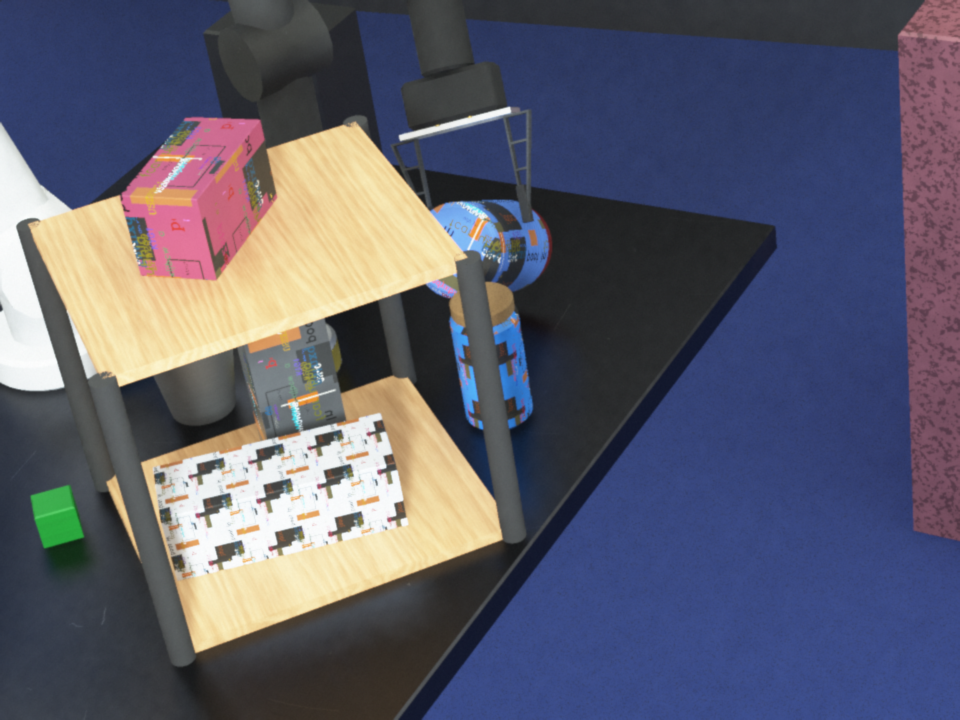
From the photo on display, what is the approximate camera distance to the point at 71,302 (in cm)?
167.6

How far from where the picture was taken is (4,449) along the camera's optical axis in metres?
2.013

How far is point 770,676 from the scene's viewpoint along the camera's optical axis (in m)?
2.971

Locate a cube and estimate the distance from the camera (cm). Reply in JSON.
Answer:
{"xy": [57, 516], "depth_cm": 186.5}

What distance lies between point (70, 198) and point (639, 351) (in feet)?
8.517

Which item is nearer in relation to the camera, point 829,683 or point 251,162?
point 251,162

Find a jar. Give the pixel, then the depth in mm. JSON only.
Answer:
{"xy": [497, 242], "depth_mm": 1950}

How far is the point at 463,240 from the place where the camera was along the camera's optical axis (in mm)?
1959

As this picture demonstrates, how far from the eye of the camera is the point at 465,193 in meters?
2.286

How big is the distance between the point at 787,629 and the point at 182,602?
4.753ft

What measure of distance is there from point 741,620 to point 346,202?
4.911ft

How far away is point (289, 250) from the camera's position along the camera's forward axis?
1.695 meters

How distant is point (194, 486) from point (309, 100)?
1.874 ft

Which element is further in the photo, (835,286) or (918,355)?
(835,286)

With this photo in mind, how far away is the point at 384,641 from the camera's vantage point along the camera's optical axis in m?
1.719

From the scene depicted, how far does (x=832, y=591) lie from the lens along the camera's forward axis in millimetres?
3096

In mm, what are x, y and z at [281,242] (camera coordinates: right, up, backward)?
(-157, 93, -1707)

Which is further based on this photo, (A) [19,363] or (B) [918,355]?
(B) [918,355]

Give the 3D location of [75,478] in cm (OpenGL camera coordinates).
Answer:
(-36.8, -10.8, -195.9)
